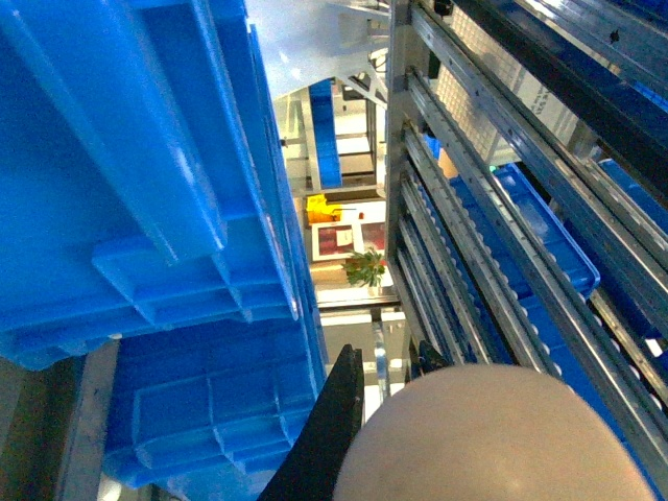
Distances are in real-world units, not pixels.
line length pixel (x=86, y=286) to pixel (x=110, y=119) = 4.1 inches
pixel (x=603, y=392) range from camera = 17.7 inches
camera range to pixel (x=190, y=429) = 11.8 inches
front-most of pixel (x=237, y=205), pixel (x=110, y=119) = Pixel (x=110, y=119)
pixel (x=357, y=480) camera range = 2.6 inches
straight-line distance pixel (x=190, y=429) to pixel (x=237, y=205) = 8.4 inches
